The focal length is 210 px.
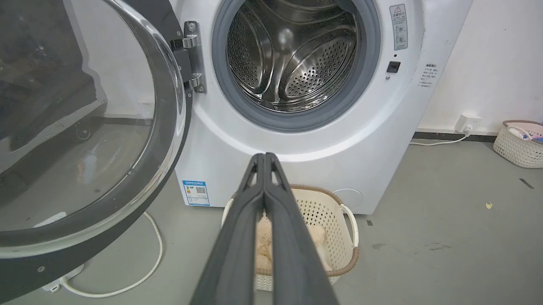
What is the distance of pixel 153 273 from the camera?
0.529m

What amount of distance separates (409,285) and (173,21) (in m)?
0.800

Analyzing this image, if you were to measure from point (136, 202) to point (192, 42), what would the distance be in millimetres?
310

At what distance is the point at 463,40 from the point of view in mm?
839

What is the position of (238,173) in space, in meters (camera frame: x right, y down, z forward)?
(-0.087, 0.071, 0.580)

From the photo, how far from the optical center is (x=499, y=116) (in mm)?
1026

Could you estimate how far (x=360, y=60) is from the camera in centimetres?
43.1

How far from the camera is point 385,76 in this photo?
0.435 m

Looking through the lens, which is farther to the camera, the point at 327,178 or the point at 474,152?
the point at 474,152

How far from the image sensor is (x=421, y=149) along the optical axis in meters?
1.041

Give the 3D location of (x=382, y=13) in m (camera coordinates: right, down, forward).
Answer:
(0.208, -0.249, 0.371)

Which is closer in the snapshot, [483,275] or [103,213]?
[103,213]

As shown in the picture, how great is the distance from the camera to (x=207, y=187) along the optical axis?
619 millimetres

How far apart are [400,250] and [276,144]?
1.613 feet

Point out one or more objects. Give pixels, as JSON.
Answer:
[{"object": "washing machine door", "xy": [84, 139]}]

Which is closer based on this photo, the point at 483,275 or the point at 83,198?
the point at 83,198

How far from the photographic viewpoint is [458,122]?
105.5 centimetres

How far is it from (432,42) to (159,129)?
52.3 centimetres
